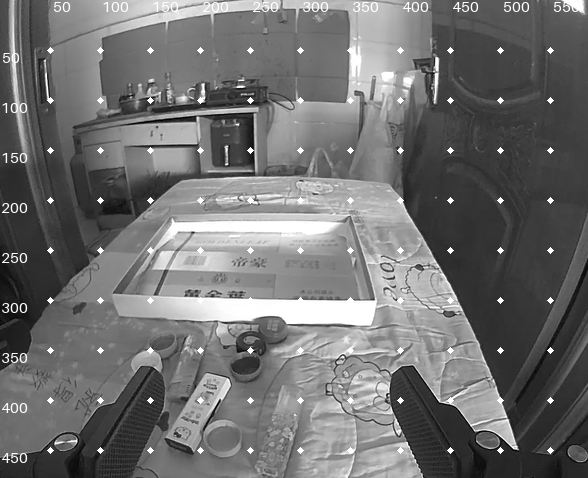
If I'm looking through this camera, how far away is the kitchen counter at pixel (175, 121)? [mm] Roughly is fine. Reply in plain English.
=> The camera is 1772 millimetres from the kitchen counter at pixel (175, 121).
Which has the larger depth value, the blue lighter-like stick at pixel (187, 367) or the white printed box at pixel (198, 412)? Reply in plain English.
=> The blue lighter-like stick lies farther out.
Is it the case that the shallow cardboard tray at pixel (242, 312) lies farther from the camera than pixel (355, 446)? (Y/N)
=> Y.
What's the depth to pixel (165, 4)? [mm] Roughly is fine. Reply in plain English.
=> It's 1884 millimetres away.
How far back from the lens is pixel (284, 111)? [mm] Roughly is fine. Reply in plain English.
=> Roughly 2161 millimetres from the viewpoint.
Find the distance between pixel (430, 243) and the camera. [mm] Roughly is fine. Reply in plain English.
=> About 1157 millimetres.
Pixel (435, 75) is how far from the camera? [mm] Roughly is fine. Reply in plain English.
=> Estimated at 1015 millimetres.
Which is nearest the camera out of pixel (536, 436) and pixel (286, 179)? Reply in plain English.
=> Pretty sure it's pixel (536, 436).
